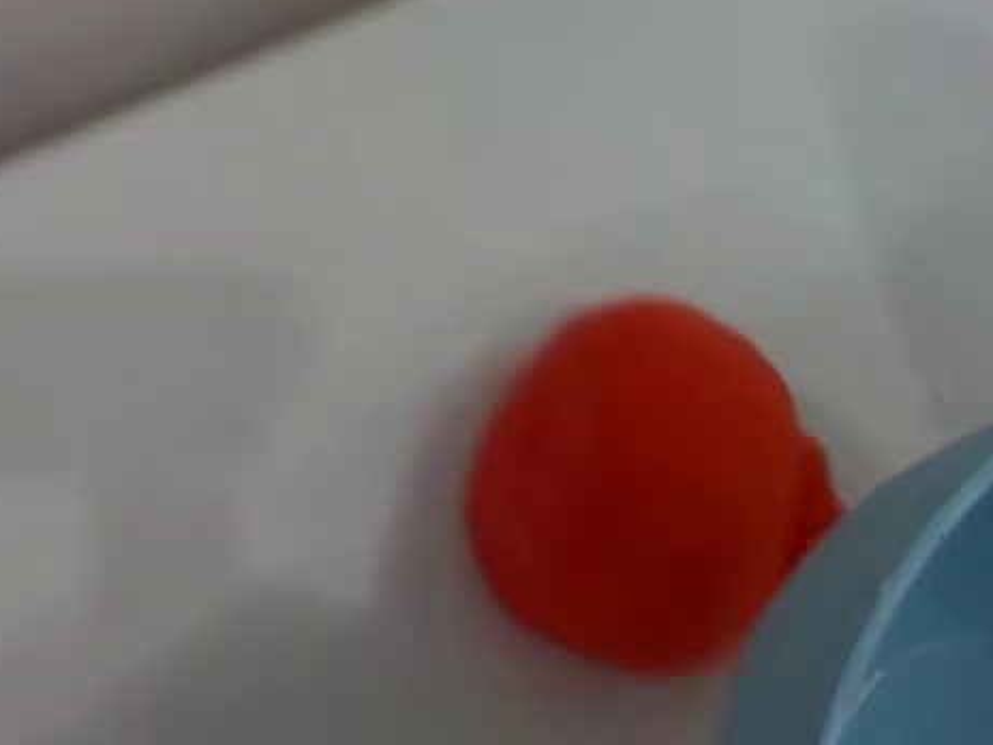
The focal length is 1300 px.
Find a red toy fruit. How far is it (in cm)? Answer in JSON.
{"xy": [649, 493], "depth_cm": 27.5}
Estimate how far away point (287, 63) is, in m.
0.384
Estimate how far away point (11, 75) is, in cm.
36.0
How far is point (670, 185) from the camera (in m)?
0.379
